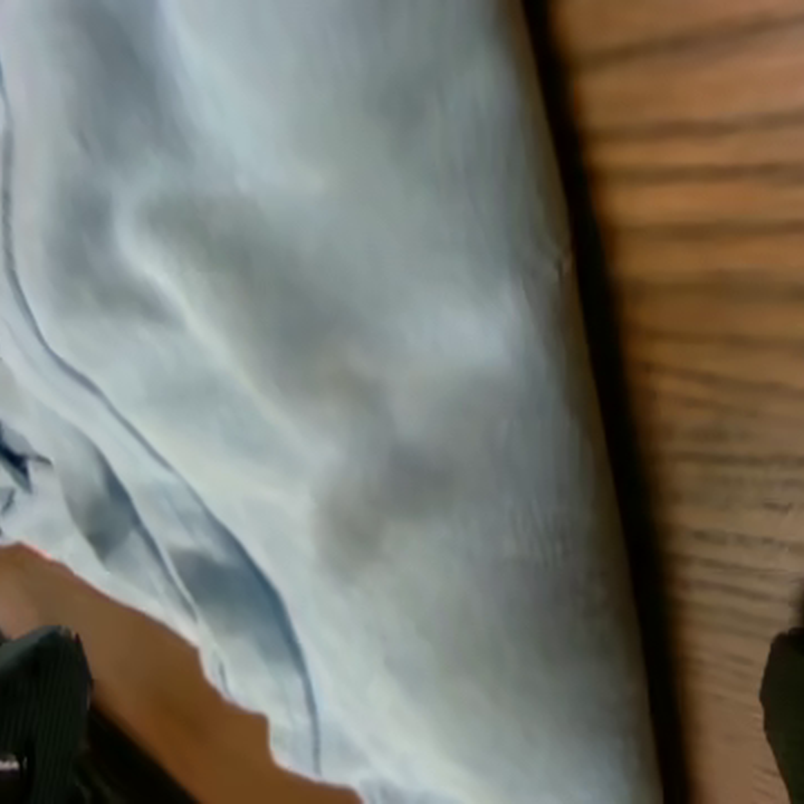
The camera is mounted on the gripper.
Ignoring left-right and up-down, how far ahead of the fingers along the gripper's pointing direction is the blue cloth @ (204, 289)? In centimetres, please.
Roughly 4.6 cm ahead of the tips.
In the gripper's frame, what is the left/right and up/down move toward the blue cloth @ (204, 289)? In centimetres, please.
Aligning the claw with the blue cloth @ (204, 289) in the tool frame takes 3.7 cm to the left and 3.7 cm up.
